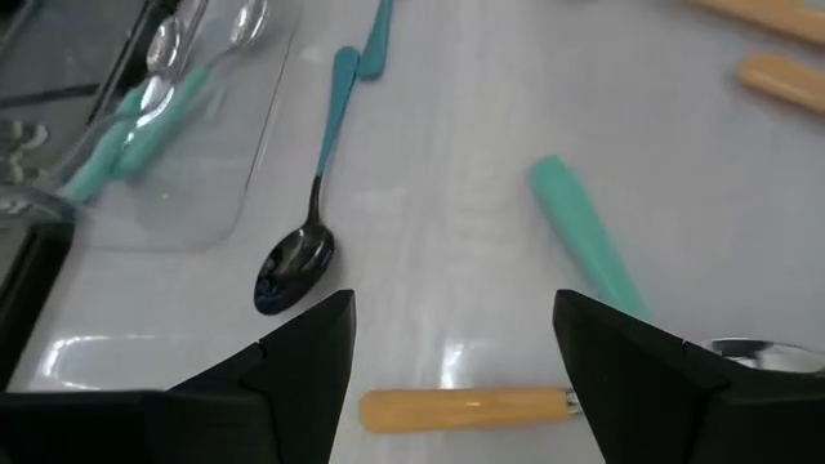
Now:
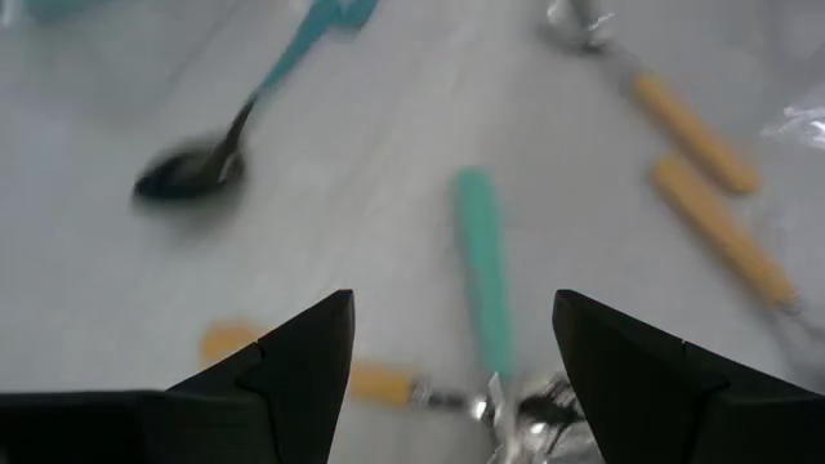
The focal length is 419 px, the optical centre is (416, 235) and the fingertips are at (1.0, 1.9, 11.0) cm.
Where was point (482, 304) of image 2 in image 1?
[602, 288]
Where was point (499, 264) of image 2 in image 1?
[606, 240]
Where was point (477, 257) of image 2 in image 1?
[580, 241]
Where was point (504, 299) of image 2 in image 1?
[624, 274]
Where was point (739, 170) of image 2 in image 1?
out of view
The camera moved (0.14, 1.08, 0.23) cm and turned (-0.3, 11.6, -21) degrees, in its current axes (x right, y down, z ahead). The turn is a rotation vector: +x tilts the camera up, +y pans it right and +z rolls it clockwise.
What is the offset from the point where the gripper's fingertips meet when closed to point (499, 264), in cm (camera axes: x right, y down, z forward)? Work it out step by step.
Same point in image 1: (606, 240)
Lens distortion: small
With the camera's turn undone = (606, 240) rotated by (0.3, -11.6, 21) degrees = (500, 286)
Disparity in y = 286 - 264 = 22 px
Pixels from centre = 286 - 235 = 51 px
Depth = (focal length × move down - pixels from centre × move ahead) / disparity = (419 × 1.08 - 51 × 0.23) / 22 = (452.52 - 11.73) / 22 = 440.79 / 22 = 20.0 cm
Right of the camera = (x - centre x) × depth / focal length = (499 - 416) × 20.0 / 419 = 4.0 cm
Down from the camera = (y - centre y) × depth / focal length = (264 - 235) × 20.0 / 419 = 1.4 cm
From the fingertips = (right, down, depth) - fingertips = (4.0, 1.4, 20.0) - (1.0, 1.9, 11.0) = (3.0, -0.5, 9.0) cm
Between the fingers? no
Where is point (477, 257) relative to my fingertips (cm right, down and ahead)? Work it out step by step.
Same point in image 1: (580, 241)
Lens distortion: small
With the camera's turn undone = (580, 241) rotated by (0.3, -11.6, 21) degrees = (478, 279)
Disparity in y = 279 - 257 = 22 px
Pixels from centre = 279 - 235 = 44 px
Depth = (focal length × move down - pixels from centre × move ahead) / disparity = (419 × 1.08 - 44 × 0.23) / 22 = (452.52 - 10.12) / 22 = 442.4 / 22 = 20.1 cm
Right of the camera = (x - centre x) × depth / focal length = (477 - 416) × 20.1 / 419 = 2.9 cm
Down from the camera = (y - centre y) × depth / focal length = (257 - 235) × 20.1 / 419 = 1.1 cm
From the fingertips = (right, down, depth) - fingertips = (2.9, 1.1, 20.1) - (1.0, 1.9, 11.0) = (1.9, -0.8, 9.1) cm
Between the fingers? no
